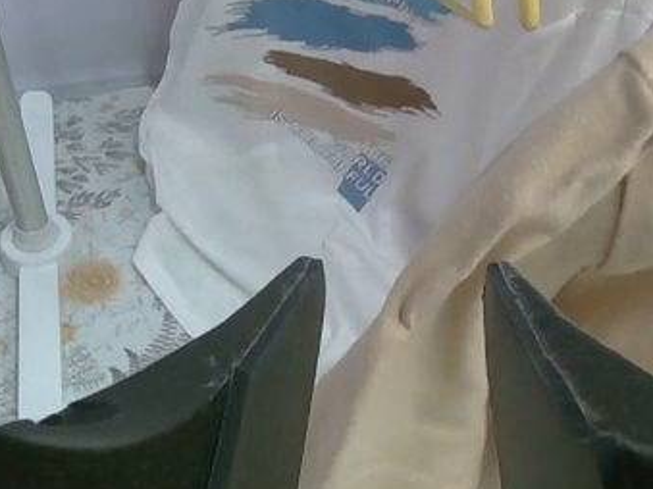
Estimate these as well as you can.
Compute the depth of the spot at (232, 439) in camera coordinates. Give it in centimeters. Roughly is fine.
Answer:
Close to 8 centimeters.
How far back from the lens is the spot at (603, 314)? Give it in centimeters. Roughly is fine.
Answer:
The camera is 22 centimeters from the spot at (603, 314).
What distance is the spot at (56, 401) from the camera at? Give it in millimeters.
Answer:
It's roughly 575 millimeters from the lens.
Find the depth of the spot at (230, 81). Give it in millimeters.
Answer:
708 millimeters or so.
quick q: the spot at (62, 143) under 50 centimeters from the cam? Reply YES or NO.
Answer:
NO
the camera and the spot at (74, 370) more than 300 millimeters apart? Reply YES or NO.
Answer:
YES
